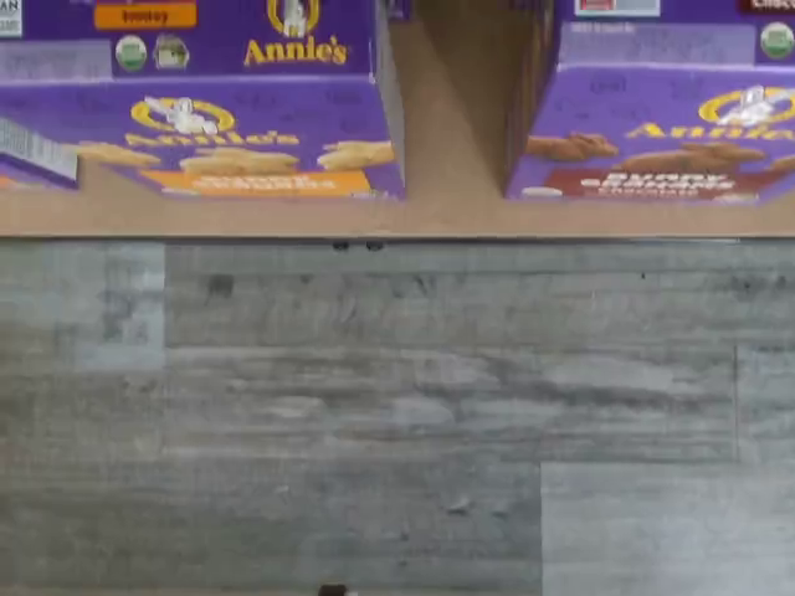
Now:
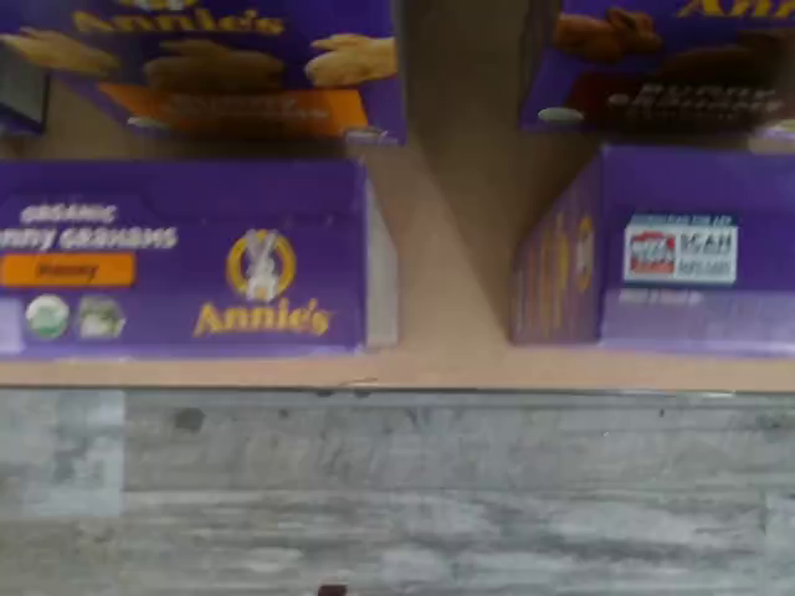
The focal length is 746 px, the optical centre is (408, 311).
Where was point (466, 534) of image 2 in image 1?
[467, 384]
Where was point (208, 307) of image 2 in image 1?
[253, 42]
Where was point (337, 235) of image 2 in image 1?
out of view
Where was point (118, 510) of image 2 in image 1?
[161, 364]
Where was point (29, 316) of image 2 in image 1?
[117, 52]
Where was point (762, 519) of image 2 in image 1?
[734, 369]
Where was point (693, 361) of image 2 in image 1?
[666, 209]
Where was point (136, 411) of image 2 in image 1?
[174, 279]
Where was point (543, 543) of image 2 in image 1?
[536, 391]
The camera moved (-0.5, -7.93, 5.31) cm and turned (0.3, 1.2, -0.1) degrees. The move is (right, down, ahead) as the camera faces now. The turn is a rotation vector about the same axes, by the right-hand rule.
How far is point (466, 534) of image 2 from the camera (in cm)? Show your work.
Match in image 1: (467, 384)
Lens distortion: small
Corrected for the turn = (467, 384) rotated by (-0.3, -1.2, 0.1) degrees = (451, 388)
Parallax in y = 388 − 534 = -146 px
Pixels from centre = 388 − 311 = 77 px
Depth = (focal length × move down − pixels from centre × move ahead) / parallax = (746 × (-7.93) − 77 × 5.31) / (-146) = (-5915.78 − 408.87) / (-146) = -6324.65 / (-146) = 43.3 cm
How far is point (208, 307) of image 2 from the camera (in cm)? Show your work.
Match in image 1: (253, 42)
Lens distortion: small
Corrected for the turn = (253, 42) rotated by (-0.3, -1.2, 0.1) degrees = (237, 45)
Parallax in y = 45 − 307 = -262 px
Pixels from centre = 45 − 311 = -266 px
Depth = (focal length × move down − pixels from centre × move ahead) / parallax = (746 × (-7.93) − (-266) × 5.31) / (-262) = (-5915.78 − (-1412.46)) / (-262) = -4503.32 / (-262) = 17.2 cm
